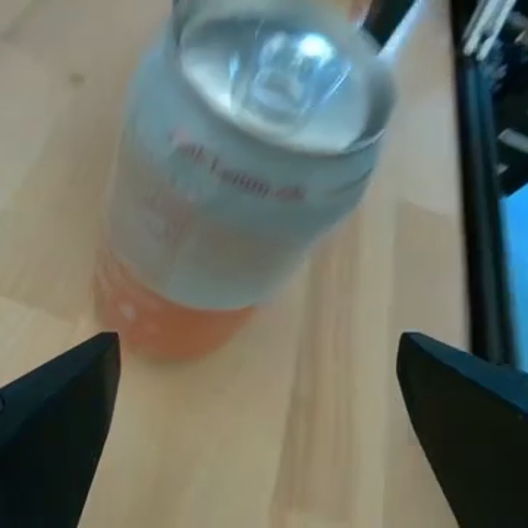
how wide would u say the can is 2.3 in
